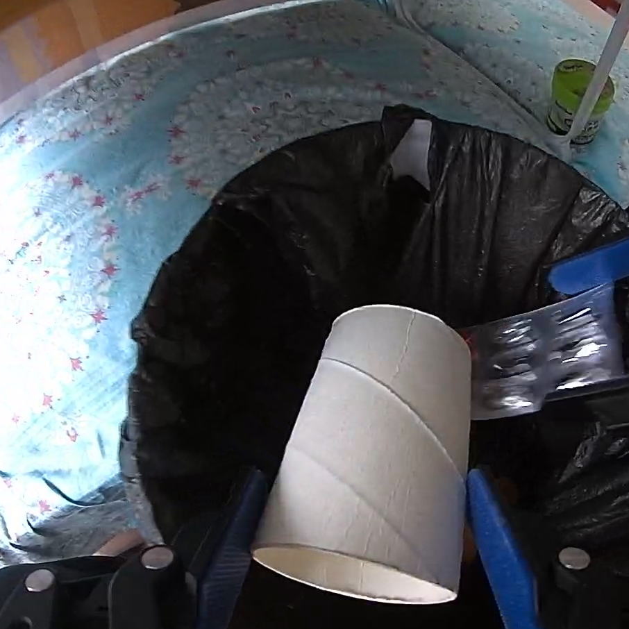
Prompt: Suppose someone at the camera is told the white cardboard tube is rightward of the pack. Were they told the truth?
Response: No

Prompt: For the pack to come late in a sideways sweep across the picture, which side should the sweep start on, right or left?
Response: Left

